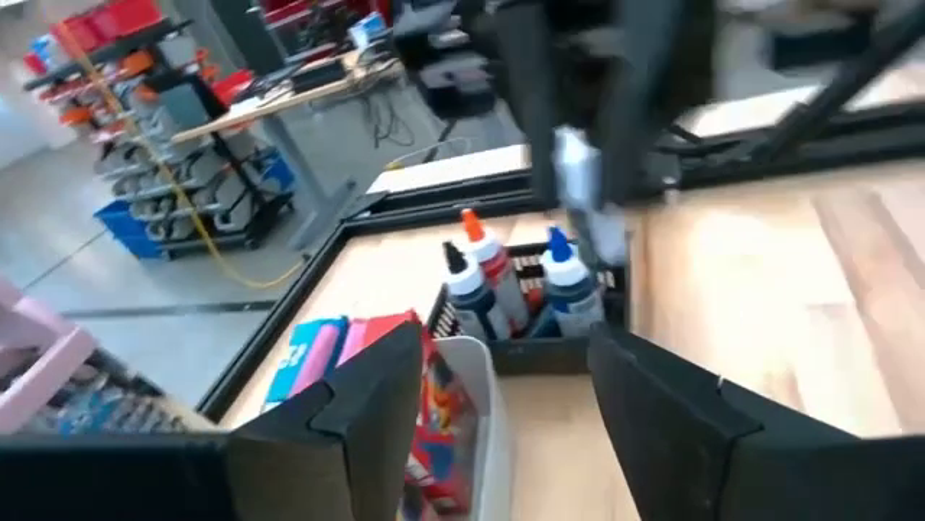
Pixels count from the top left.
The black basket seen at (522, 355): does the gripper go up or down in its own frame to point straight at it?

down

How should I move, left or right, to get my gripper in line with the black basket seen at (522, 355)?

right

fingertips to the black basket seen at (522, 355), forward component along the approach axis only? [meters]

~0.203 meters

